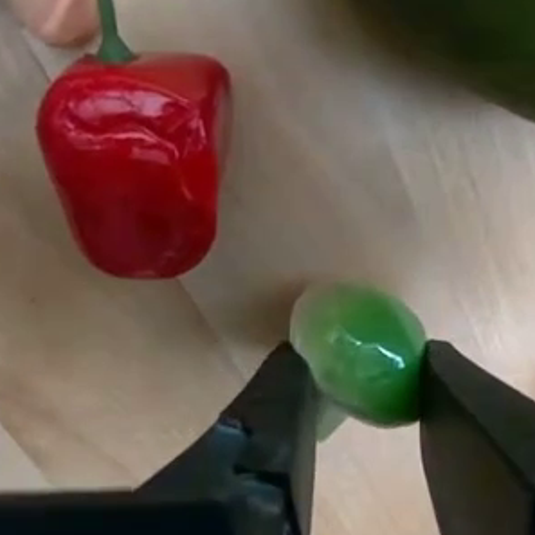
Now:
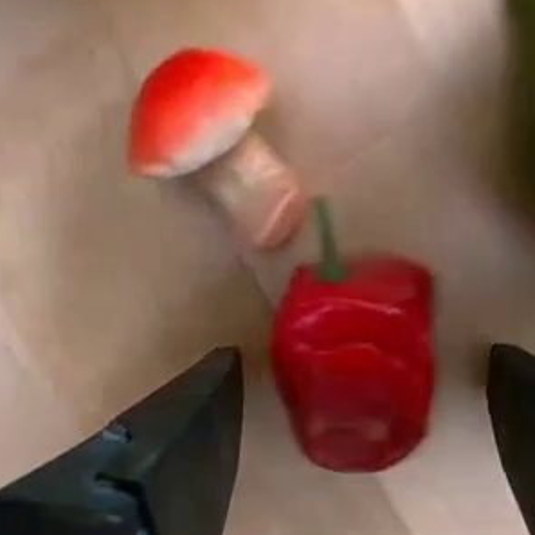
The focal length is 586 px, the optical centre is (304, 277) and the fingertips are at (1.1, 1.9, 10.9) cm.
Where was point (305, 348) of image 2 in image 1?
[74, 129]
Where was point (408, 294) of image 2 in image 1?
[198, 93]
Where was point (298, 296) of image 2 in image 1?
[71, 74]
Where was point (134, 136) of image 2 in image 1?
out of view
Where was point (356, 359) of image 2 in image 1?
[130, 145]
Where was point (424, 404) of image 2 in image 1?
[211, 215]
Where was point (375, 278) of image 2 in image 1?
[160, 64]
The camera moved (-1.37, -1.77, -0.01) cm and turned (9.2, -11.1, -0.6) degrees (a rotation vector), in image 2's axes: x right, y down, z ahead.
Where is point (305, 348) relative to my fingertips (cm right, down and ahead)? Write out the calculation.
Match in image 1: (74, 129)
Lens distortion: small
With the camera's turn undone = (74, 129) rotated by (-9.2, 11.1, 0.6) degrees = (202, 230)
Parallax in y = 230 − 348 = -118 px
Pixels from centre = 230 − 277 = -47 px
Depth = (focal length × move down − pixels from centre × move ahead) ÷ parallax = (586 × (-1.77) − (-47) × (-0.01)) ÷ (-118) = (-1037.22 − 0.47) ÷ (-118) = -1037.69 ÷ (-118) = 8.8 cm
Right of the camera = (x − centre x) × depth ÷ focal length = (305 − 304) × 8.8 ÷ 586 = 0.0 cm
Down from the camera = (y − centre y) × depth ÷ focal length = (348 − 277) × 8.8 ÷ 586 = 1.1 cm
From the fingertips = (right, down, depth) − fingertips = (0.0, 1.1, 8.8) − (1.1, 1.9, 10.9) = (-1.1, -0.8, -2.1) cm
Is that point where the fingertips would close? maybe
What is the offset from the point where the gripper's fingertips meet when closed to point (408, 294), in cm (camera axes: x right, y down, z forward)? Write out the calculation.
Match in image 1: (198, 93)
Lens distortion: small
With the camera's turn undone = (198, 93) rotated by (-9.2, 11.1, 0.6) degrees = (316, 194)
Parallax in y = 194 − 294 = -100 px
Pixels from centre = 194 − 277 = -83 px
Depth = (focal length × move down − pixels from centre × move ahead) ÷ parallax = (586 × (-1.77) − (-83) × (-0.01)) ÷ (-100) = (-1037.22 − 0.83) ÷ (-100) = -1038.05 ÷ (-100) = 10.4 cm
Right of the camera = (x − centre x) × depth ÷ focal length = (408 − 304) × 10.4 ÷ 586 = 1.8 cm
Down from the camera = (y − centre y) × depth ÷ focal length = (294 − 277) × 10.4 ÷ 586 = 0.3 cm
From the fingertips = (right, down, depth) − fingertips = (1.8, 0.3, 10.4) − (1.1, 1.9, 10.9) = (0.7, -1.6, -0.5) cm
Is that point where the fingertips would close? maybe
